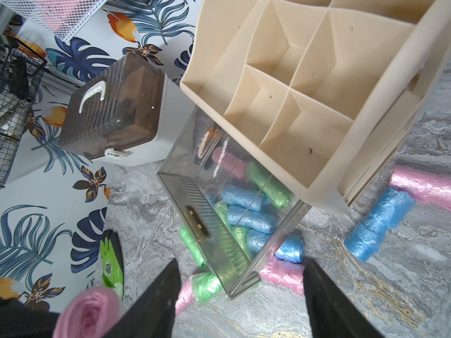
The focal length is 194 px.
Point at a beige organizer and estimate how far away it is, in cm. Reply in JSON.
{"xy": [303, 83], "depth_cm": 15.1}
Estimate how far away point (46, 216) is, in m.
0.627
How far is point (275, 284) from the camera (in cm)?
36.8
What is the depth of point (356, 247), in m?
0.289
